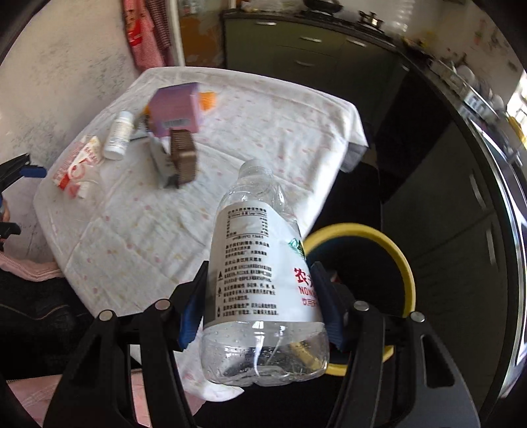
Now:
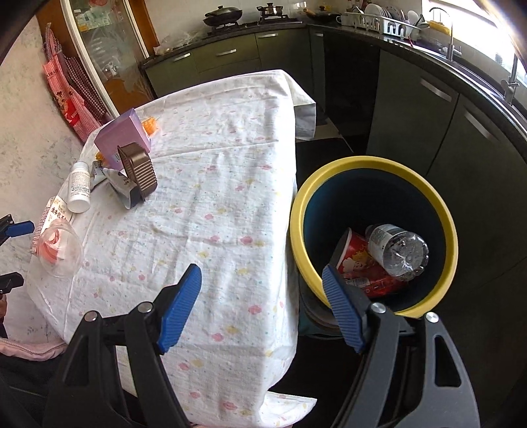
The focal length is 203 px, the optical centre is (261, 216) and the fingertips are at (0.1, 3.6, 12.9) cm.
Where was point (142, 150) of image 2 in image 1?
[192, 146]
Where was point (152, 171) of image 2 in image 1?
[195, 168]
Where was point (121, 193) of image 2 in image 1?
[159, 169]
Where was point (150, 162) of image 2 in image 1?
[195, 159]
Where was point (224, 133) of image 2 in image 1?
[273, 154]
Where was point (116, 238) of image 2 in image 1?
[142, 210]
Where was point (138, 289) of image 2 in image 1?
[150, 268]
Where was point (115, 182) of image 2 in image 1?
[156, 156]
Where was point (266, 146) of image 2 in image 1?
[302, 192]
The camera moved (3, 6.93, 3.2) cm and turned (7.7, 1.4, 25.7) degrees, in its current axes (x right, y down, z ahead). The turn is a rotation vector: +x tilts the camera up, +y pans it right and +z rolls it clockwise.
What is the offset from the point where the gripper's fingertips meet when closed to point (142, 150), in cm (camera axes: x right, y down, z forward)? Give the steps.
Match in image 1: (192, 146)
Lens distortion: too large to triangulate
Depth by eye ≈ 19.8 cm
Right of the camera ≈ -13.8 cm
Down from the camera ≈ -7.7 cm
From the fingertips = (right, down, depth) − fingertips = (-13.8, -7.7, 19.8) − (0.1, 3.6, 12.9) = (-13.9, -11.3, 6.9) cm
Is that point where the fingertips would close? no
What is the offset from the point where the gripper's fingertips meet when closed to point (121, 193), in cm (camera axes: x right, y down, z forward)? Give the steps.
Match in image 1: (159, 169)
Lens distortion: too large to triangulate
Depth by eye ≈ 22.2 cm
Right of the camera ≈ -18.6 cm
Down from the camera ≈ -3.1 cm
From the fingertips = (right, down, depth) − fingertips = (-18.6, -3.1, 22.2) − (0.1, 3.6, 12.9) = (-18.7, -6.7, 9.3) cm
Is that point where the fingertips would close? no
